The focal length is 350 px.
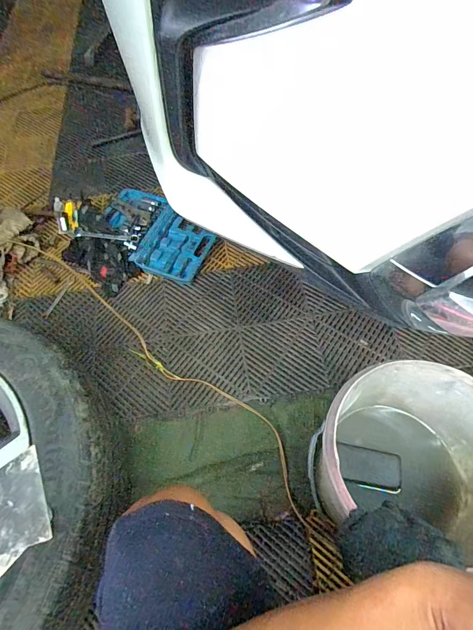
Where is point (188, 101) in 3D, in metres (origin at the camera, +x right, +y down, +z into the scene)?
(-0.062, -0.278, 0.456)

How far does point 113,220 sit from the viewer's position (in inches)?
43.51

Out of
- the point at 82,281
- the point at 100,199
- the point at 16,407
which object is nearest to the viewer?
the point at 16,407

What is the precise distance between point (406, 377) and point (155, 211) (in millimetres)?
869

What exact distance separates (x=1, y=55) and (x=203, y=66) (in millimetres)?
1564

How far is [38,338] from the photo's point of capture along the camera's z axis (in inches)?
27.83

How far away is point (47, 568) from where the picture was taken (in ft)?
1.68

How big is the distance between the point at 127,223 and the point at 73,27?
123.5 cm

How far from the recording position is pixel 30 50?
1505mm

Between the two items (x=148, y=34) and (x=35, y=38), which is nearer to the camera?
(x=148, y=34)

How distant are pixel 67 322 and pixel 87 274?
0.524ft

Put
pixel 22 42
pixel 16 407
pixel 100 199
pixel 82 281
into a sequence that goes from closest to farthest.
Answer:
pixel 16 407, pixel 82 281, pixel 100 199, pixel 22 42

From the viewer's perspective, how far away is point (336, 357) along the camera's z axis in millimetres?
899

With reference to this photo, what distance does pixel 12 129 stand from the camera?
1.41 m

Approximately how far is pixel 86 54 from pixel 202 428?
68.57 inches

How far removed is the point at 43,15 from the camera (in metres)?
1.52

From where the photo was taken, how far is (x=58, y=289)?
1.04m

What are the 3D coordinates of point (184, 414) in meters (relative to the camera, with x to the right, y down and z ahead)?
(-0.129, 0.245, 0.862)

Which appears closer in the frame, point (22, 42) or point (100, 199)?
point (100, 199)

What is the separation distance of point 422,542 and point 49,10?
7.245 ft

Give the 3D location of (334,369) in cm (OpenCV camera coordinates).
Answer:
(24.9, 13.7, 88.6)

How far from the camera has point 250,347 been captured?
0.93 m
